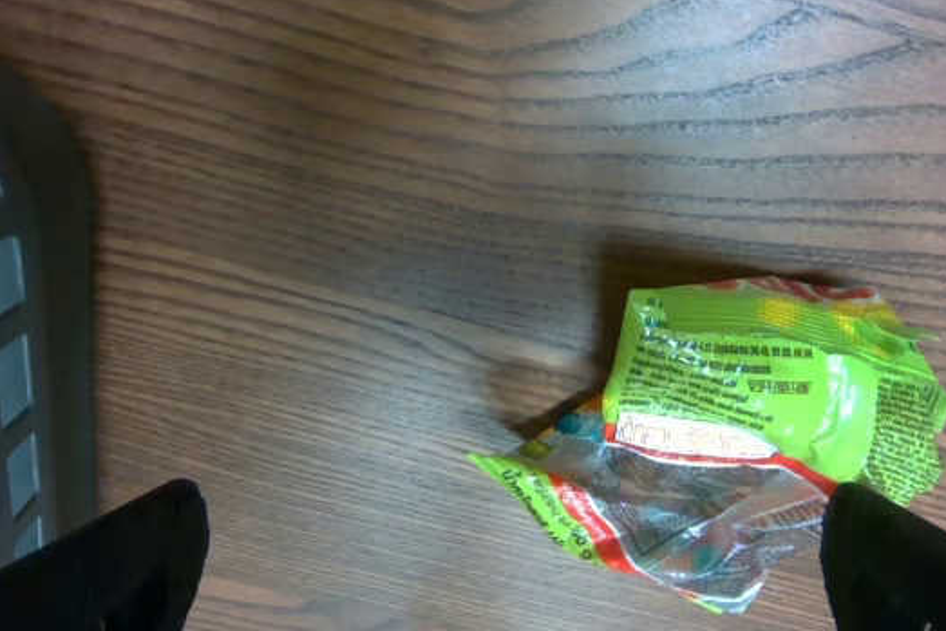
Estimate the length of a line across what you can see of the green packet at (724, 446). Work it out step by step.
True size ≈ 12.7 cm
Edges: (609, 565), (875, 293)
Size in pixels = √((875 - 609)² + (565 - 293)²) = 380 px
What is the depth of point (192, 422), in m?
0.245
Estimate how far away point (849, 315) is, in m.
0.171
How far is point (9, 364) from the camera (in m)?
0.173
